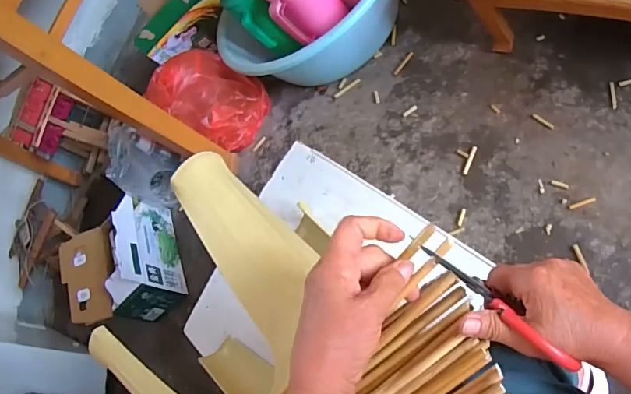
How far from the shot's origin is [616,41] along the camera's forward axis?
0.807 metres

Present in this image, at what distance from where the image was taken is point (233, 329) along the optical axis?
78.4 cm

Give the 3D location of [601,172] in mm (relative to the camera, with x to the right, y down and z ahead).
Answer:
(503, -52, 743)

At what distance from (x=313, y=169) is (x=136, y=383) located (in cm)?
43.9

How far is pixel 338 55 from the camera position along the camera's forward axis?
1.015m

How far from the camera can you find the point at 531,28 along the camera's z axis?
3.013 ft

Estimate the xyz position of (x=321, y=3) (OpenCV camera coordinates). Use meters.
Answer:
(-0.006, -0.404, 0.958)

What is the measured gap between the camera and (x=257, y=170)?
1.189m

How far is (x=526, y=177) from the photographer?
823 mm

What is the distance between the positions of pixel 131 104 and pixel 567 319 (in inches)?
35.63

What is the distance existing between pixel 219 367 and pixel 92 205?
3.690ft

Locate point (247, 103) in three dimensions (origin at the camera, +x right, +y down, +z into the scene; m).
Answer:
(-0.172, -0.224, 1.144)

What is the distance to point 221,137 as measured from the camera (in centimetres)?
116.9

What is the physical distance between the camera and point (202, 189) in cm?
50.6

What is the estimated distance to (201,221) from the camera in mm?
493
